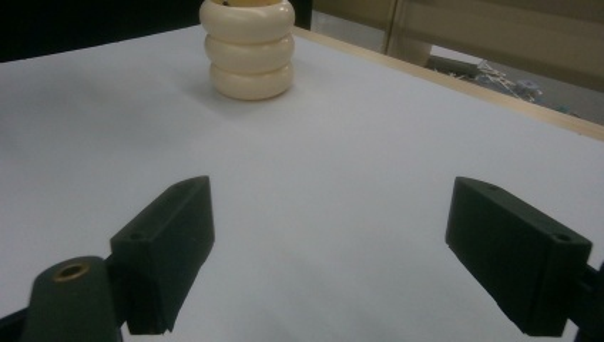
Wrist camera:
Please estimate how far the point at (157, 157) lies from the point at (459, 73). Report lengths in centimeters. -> 217.2 cm.
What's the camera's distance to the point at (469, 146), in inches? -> 12.1 in.
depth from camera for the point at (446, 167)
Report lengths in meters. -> 0.283 m.
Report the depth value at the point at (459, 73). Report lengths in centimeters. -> 200.7 cm.
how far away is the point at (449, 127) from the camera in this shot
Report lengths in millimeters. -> 335 mm.
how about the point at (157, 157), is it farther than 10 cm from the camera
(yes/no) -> Yes.
